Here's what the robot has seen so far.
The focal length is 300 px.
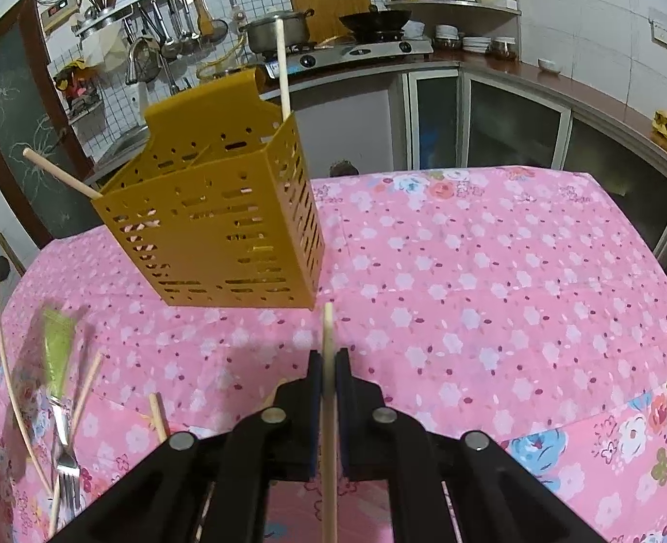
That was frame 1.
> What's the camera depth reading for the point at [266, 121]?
7.7 in.
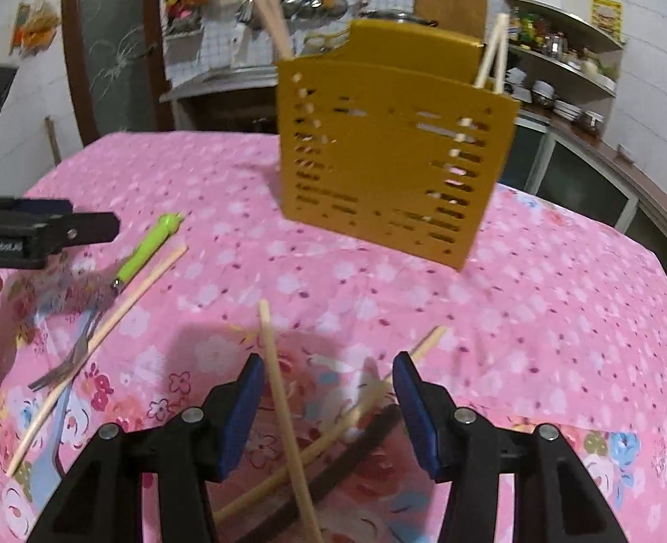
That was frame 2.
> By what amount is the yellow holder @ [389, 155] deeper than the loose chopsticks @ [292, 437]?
2.1 in.
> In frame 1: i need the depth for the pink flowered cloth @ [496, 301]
8.0 in.
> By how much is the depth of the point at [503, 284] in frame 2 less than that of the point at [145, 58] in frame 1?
23.1 in.
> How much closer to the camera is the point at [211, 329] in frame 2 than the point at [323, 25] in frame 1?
36.7 in.
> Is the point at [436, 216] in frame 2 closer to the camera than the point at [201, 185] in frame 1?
No.
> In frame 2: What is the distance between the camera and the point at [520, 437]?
2.6 in.
